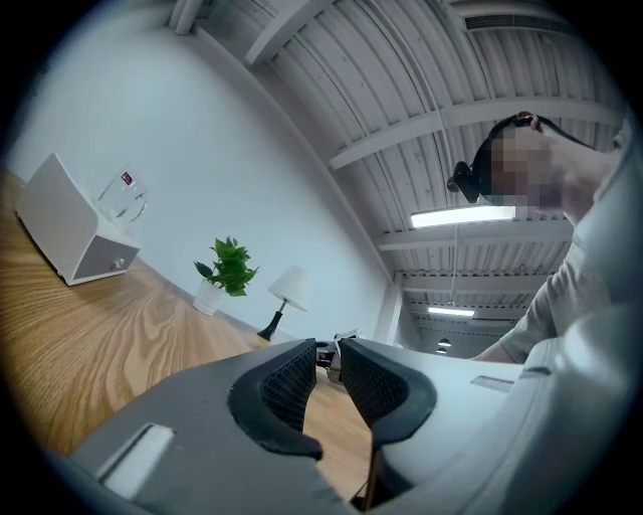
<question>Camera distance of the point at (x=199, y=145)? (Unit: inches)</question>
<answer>I'd estimate 33.8 in.</answer>
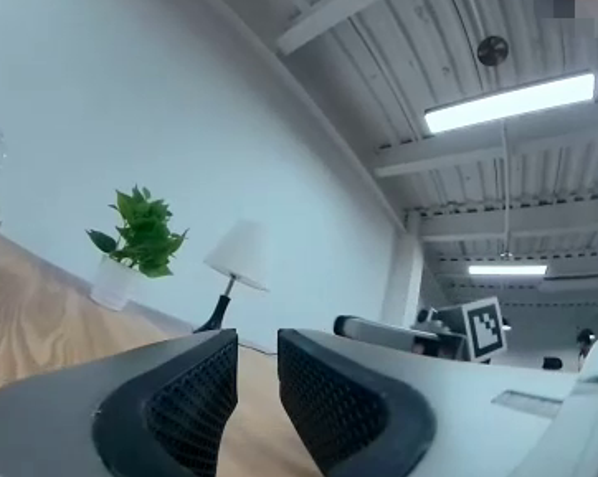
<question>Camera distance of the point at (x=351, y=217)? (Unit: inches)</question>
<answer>I'd estimate 98.4 in.</answer>
